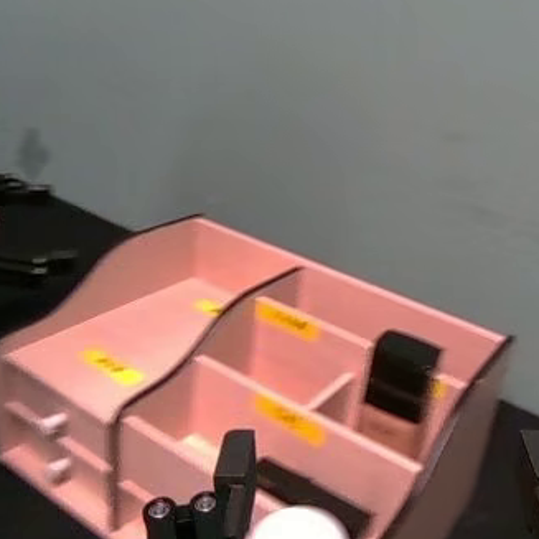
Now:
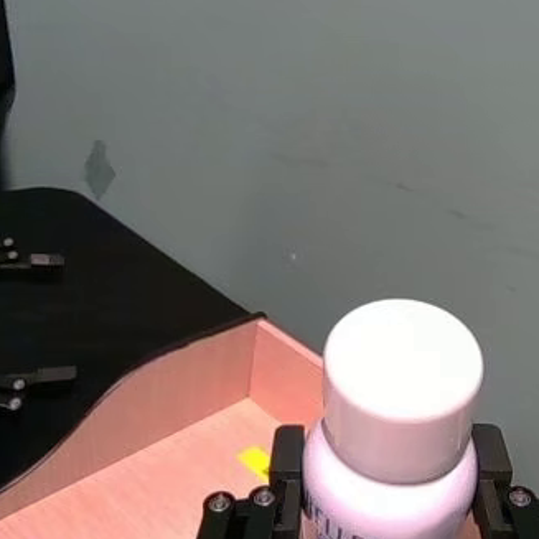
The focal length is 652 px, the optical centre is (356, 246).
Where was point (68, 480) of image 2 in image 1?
[83, 317]
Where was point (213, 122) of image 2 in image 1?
[137, 102]
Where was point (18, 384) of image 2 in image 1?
[41, 260]
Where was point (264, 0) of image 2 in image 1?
[175, 4]
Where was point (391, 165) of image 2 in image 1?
[281, 121]
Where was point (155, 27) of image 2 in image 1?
[81, 28]
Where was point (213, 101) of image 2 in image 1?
[136, 85]
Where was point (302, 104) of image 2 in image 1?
[211, 82]
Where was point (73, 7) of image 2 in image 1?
[0, 15]
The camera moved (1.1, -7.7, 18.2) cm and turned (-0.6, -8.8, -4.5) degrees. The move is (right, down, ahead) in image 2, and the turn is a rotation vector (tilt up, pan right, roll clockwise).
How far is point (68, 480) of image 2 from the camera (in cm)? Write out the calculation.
Match in image 1: (83, 317)
Lens distortion: small
Without the rotation = (83, 317) rotated by (0.6, 8.8, 4.5) degrees = (190, 290)
Disparity in y = 290 − 480 = -190 px
Pixels from centre = 290 − 246 = 44 px
Depth = (focal length × move down − pixels from centre × move ahead) / disparity = (652 × (-7.7) − 44 × 18.2) / (-190) = (-5020.4 − 800.8) / (-190) = -5821.2 / (-190) = 30.6 cm
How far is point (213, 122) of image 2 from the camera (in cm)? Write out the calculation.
Match in image 1: (137, 102)
Lens distortion: small
Without the rotation = (137, 102) rotated by (0.6, 8.8, 4.5) degrees = (255, 88)
Disparity in x = 255 − 213 = 42 px
Pixels from centre = 255 − 356 = -101 px
Depth = (focal length × move right − pixels from centre × move ahead) / disparity = (652 × 1.1 − (-101) × 18.2) / 42 = (717.2 − (-1838.2)) / 42 = 2555.4 / 42 = 60.8 cm
